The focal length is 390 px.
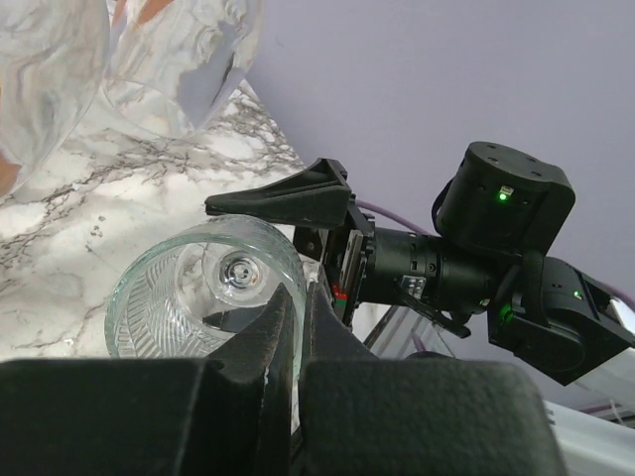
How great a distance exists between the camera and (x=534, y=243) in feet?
0.812

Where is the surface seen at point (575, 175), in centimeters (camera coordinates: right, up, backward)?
(34.6, 9.2, -52.2)

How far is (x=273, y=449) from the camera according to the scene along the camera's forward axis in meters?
0.067

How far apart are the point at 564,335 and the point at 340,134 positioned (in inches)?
19.59

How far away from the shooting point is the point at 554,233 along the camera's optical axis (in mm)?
243

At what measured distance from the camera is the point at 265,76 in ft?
2.269

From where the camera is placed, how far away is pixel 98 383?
3.2cm

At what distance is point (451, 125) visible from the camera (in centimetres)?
57.7

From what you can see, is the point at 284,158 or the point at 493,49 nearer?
the point at 493,49

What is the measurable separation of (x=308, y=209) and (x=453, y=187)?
0.097 meters

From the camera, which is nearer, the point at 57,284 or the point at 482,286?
the point at 482,286

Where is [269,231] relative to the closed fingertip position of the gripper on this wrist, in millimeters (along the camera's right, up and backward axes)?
(-17, 24, -30)

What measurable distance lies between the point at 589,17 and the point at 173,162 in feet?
1.728

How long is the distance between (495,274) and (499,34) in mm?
404

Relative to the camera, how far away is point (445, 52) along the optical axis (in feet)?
1.804

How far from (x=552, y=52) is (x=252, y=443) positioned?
596 mm

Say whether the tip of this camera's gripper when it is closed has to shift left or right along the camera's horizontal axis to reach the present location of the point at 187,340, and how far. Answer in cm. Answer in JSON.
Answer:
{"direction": "left", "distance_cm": 5.2}

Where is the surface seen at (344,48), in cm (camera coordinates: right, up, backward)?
(3.8, 30.9, -61.4)

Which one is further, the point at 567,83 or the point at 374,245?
the point at 567,83

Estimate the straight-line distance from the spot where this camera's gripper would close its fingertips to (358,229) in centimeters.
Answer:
10.4

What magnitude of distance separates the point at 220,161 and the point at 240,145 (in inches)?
2.42

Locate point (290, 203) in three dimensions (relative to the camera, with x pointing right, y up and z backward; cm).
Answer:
(-1.7, 2.2, -22.0)

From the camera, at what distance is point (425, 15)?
54.8 cm

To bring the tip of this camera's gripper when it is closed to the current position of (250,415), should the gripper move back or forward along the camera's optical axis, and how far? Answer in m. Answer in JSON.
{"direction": "back", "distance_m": 0.099}

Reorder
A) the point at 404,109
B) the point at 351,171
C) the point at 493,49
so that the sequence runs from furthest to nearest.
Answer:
1. the point at 351,171
2. the point at 404,109
3. the point at 493,49

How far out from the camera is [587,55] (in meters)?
0.474

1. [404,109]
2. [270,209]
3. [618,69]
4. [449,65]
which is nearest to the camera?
[270,209]
